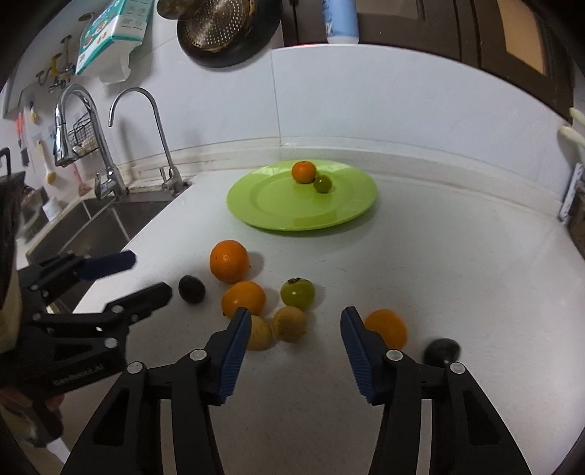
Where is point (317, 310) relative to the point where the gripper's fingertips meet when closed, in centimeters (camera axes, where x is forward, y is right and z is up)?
(5.8, 1.7, -1.4)

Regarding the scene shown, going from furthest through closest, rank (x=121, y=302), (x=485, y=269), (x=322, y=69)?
(x=322, y=69), (x=485, y=269), (x=121, y=302)

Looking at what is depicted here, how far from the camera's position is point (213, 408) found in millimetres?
126

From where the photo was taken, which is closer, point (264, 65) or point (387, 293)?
point (387, 293)

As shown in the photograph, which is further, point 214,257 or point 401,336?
point 214,257

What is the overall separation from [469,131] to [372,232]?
11.97 inches

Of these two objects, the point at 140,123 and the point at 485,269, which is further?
the point at 140,123

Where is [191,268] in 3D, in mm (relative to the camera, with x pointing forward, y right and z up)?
(239, -120, -19)

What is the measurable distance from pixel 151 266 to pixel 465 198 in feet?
1.677

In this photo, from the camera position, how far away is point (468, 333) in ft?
0.480

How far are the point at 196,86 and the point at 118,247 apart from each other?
36.6 cm

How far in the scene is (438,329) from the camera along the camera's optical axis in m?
0.157

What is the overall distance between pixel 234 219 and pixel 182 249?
0.084m

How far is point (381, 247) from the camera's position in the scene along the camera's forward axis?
24.0 centimetres

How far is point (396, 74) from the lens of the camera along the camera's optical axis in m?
0.263

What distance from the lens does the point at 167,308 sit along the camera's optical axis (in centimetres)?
19.7

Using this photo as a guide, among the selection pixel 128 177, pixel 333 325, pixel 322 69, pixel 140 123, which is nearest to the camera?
pixel 333 325

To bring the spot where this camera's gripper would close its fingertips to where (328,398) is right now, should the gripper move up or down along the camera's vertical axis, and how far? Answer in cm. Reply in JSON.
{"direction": "down", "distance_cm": 6.5}

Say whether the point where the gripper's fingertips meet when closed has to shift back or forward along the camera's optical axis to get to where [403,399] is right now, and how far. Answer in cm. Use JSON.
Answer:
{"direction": "back", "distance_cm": 7.8}

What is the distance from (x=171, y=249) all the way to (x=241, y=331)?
22.6 centimetres

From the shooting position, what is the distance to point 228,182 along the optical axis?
0.414 m

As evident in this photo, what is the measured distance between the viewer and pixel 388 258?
225 millimetres

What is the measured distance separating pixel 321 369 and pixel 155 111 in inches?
19.46

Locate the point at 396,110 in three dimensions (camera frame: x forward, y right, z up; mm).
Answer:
(309, 177, 247)

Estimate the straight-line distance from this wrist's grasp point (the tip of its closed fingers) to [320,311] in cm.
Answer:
6.2

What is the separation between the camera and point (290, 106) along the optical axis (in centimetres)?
35.8

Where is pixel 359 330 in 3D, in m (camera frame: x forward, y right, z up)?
(0.092, 0.028, -0.035)
